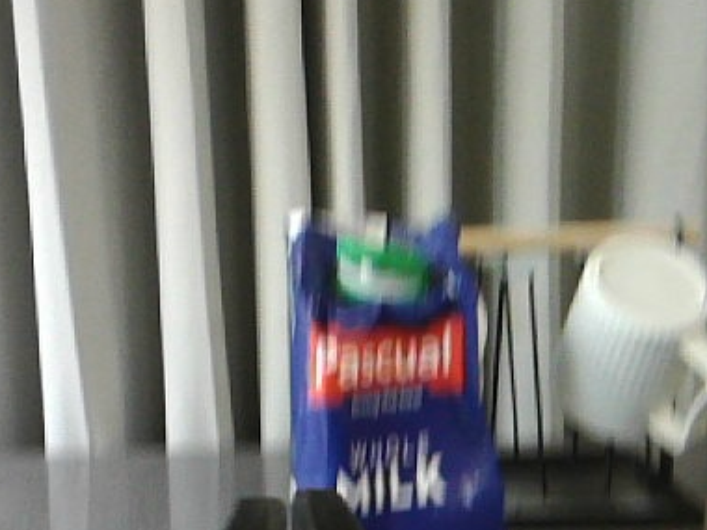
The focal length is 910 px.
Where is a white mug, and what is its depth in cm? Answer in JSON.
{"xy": [639, 337], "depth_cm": 53.3}
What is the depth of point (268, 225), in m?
0.748
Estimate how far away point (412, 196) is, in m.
0.758
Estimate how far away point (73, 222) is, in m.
0.756
